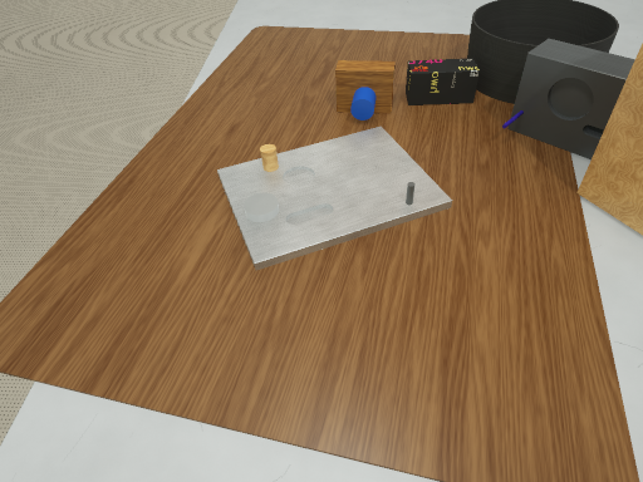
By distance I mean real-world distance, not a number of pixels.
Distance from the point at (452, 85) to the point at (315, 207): 9 in
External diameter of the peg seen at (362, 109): 1 in
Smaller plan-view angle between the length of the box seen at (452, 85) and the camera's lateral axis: 2°
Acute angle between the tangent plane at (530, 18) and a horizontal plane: 87°
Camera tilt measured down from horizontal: 45°
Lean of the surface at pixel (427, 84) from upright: 0°
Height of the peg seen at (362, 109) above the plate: 1 in
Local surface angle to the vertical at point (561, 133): 0°
